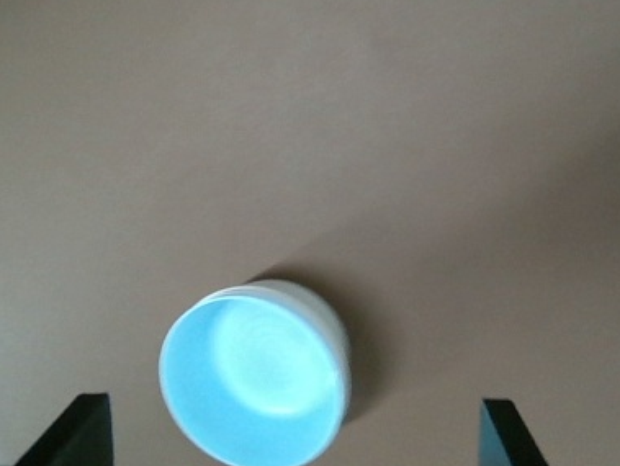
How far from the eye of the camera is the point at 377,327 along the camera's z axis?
0.426m

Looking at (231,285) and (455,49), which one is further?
(231,285)

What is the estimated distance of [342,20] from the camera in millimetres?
380

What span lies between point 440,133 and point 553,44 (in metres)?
0.082

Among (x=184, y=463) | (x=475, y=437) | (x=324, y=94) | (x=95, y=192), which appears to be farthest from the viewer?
(x=184, y=463)

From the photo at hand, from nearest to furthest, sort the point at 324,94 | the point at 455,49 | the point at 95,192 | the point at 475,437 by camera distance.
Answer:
the point at 455,49, the point at 324,94, the point at 475,437, the point at 95,192

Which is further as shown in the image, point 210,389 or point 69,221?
point 69,221

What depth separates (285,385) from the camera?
435mm

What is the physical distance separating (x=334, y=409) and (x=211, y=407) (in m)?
0.088

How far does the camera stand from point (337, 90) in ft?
1.287

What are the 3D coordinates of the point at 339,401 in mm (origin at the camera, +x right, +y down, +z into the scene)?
(18, 98, 378)

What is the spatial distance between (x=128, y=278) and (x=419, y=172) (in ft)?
0.761

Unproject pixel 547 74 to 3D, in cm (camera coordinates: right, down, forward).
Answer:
(13.6, -9.1, 35.0)

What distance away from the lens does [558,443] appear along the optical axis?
1.334ft

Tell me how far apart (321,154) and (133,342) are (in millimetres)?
211

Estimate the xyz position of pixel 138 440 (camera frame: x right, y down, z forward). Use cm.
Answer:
(-13.3, 16.1, 51.4)

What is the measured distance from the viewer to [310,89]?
398 millimetres

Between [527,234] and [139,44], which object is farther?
[139,44]

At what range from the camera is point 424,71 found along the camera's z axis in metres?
0.372

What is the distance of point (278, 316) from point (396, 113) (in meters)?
0.152

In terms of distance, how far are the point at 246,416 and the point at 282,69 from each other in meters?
0.232

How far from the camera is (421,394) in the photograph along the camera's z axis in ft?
1.404

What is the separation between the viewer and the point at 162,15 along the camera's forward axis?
0.416 m
